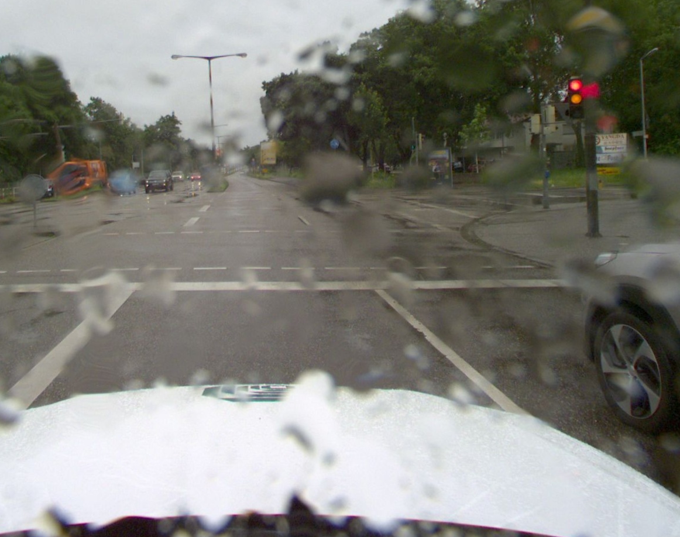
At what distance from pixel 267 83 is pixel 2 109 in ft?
106

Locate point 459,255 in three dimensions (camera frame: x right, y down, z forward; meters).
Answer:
(2.02, -0.26, 10.65)

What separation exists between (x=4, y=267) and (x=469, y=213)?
46.1 ft

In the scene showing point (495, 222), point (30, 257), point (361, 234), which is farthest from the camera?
point (495, 222)

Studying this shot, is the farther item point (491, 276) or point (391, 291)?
point (491, 276)

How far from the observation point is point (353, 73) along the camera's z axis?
4451 centimetres

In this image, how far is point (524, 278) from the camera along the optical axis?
846cm

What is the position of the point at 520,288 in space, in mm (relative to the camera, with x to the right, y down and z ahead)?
(2220, 196, 7892)

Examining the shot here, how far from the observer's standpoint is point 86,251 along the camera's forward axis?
10.4 meters

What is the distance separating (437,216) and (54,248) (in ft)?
36.6

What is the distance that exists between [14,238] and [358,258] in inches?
328

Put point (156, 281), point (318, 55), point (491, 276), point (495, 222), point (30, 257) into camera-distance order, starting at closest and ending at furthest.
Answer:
point (156, 281), point (491, 276), point (30, 257), point (495, 222), point (318, 55)

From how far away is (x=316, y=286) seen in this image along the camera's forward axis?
7.78 metres

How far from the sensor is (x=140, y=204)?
25382 millimetres

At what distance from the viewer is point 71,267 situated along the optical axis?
28.6 ft

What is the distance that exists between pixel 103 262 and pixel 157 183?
3732cm

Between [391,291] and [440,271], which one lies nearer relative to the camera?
[391,291]

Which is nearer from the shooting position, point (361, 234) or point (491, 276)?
point (491, 276)

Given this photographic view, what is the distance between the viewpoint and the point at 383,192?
109 ft

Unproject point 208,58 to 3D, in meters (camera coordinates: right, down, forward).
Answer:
(-9.66, -15.10, 39.07)

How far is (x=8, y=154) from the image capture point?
65.2 metres

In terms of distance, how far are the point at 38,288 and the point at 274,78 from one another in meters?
61.7

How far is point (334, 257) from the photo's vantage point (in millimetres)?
10266
